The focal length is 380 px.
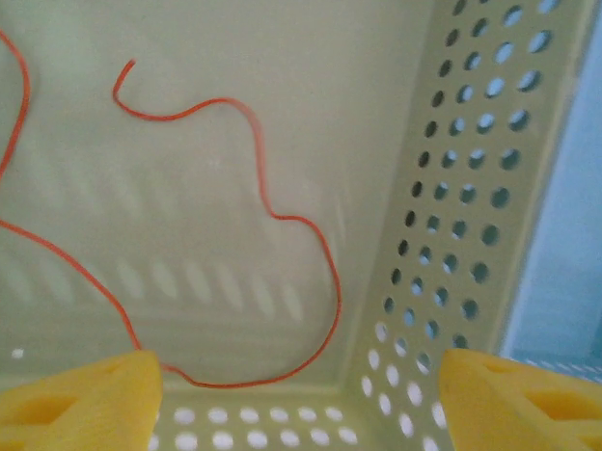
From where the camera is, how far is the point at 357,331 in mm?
211

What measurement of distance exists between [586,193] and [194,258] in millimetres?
255

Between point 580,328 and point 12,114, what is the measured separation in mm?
359

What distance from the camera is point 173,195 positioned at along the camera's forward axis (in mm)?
165

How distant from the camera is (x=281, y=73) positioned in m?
0.17

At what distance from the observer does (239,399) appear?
18.6cm

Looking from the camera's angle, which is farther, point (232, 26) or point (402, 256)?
point (402, 256)

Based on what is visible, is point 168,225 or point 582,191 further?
point 582,191

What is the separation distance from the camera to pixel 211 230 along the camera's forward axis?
174 mm

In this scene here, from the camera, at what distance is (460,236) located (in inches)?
6.42

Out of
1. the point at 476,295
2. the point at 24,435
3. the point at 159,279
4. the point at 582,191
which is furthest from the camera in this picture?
the point at 582,191

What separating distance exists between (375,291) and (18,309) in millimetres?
164

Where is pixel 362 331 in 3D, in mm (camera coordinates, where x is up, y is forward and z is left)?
(-58, 207, -33)

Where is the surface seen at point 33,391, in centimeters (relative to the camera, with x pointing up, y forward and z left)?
(-3.1, 7.0, 5.0)

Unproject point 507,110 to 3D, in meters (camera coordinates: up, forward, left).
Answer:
(0.046, 0.149, -0.082)

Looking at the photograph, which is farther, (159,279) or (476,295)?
(159,279)

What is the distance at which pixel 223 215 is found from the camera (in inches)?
6.86

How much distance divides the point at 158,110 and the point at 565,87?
0.15 meters

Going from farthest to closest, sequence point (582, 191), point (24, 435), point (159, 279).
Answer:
point (582, 191) → point (159, 279) → point (24, 435)

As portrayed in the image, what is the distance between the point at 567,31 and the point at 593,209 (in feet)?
0.57

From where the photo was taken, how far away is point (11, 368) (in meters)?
0.16

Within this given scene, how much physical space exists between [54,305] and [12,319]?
0.053 feet

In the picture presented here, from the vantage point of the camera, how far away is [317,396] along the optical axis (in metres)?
0.20
